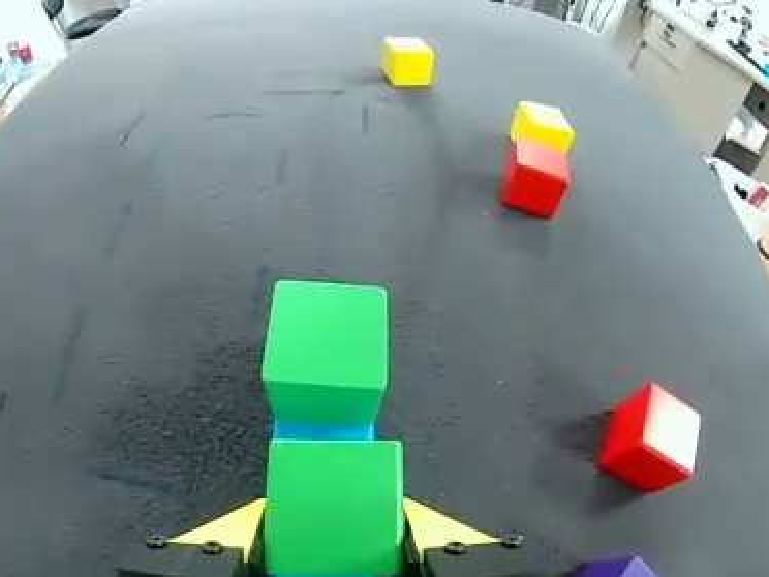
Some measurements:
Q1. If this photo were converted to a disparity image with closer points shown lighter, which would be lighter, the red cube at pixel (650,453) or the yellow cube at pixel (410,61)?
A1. The red cube.

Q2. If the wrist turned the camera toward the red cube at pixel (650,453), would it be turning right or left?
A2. Right.

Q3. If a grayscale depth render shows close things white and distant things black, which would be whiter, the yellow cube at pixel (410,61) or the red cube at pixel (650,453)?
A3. The red cube.

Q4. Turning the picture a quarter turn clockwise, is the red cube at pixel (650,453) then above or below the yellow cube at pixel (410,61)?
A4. Below.

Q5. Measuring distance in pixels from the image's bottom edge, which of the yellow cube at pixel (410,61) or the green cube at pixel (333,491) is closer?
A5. The green cube.

